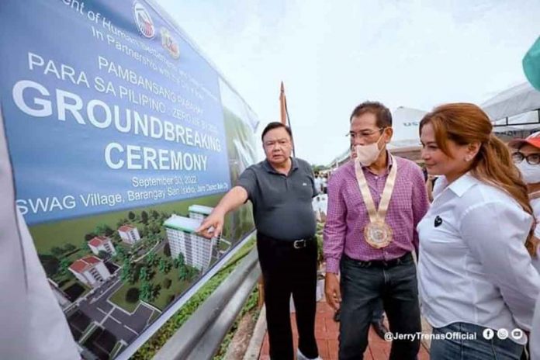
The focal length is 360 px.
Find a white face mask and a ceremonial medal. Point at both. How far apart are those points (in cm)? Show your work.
White face mask: pixel (368, 153), depth ≈ 154.2 cm
Ceremonial medal: pixel (377, 215), depth ≈ 149.8 cm
Difference across the image ≈ 26.6 cm
Depth difference = 154.2 − 149.8 = 4.4 cm
Distance = √(difference across the image² + depth difference²) = √(26.6² + 4.4²) = 27.0 cm
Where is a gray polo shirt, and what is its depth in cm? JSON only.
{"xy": [282, 199], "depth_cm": 189.5}
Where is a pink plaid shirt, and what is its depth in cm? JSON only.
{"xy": [358, 217], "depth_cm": 152.9}
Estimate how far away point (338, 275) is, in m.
1.559
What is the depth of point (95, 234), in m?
1.009
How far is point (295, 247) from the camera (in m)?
1.889
